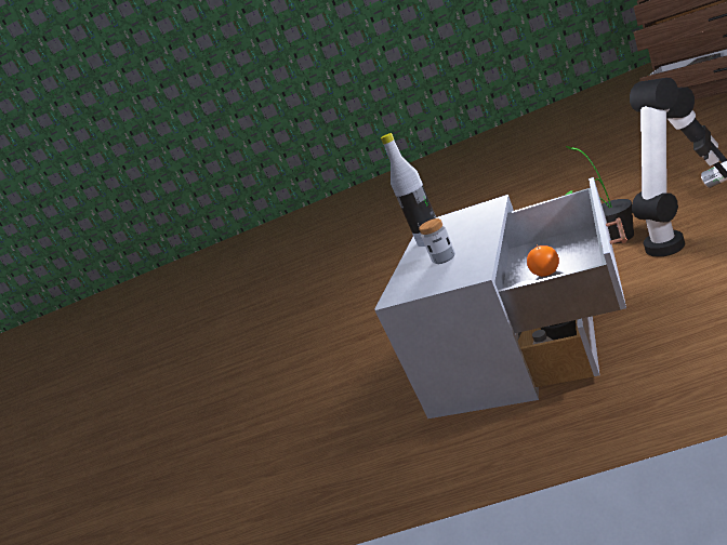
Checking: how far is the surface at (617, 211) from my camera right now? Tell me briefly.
The surface at (617, 211) is at a depth of 1.64 m.

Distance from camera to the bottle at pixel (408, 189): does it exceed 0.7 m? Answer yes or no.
Yes

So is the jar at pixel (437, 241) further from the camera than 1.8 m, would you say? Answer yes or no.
No

